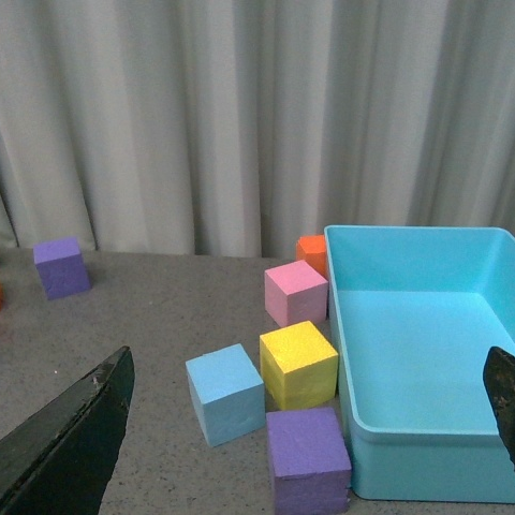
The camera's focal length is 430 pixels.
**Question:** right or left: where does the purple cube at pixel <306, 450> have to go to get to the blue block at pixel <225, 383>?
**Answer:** Left

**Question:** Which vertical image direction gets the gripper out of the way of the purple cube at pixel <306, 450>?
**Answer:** Up

